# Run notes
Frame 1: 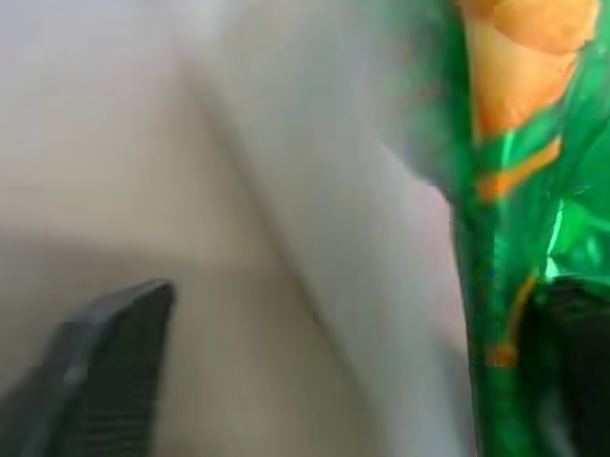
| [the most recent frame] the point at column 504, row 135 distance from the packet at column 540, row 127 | 0.5 cm |
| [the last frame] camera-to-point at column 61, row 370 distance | 6.5 cm |
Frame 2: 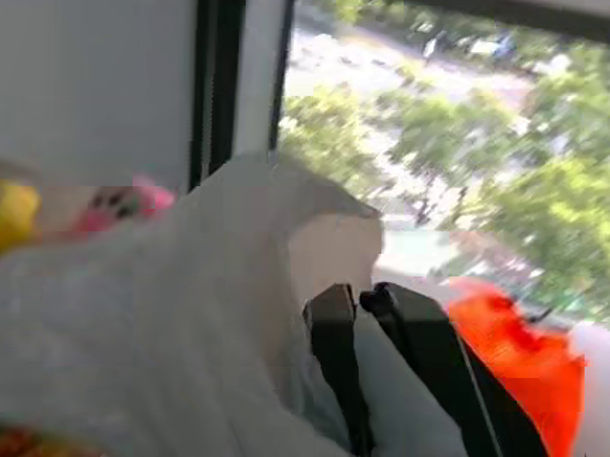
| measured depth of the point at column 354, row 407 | 6.9 cm |
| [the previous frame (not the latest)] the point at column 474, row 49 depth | 7.5 cm |
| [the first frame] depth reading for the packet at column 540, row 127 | 7.5 cm |
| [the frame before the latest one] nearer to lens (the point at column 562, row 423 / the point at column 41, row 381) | the point at column 41, row 381 |
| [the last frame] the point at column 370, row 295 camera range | 9.0 cm |
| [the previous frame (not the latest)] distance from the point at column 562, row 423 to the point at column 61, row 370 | 7.4 cm |
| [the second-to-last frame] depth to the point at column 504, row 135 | 7.5 cm |
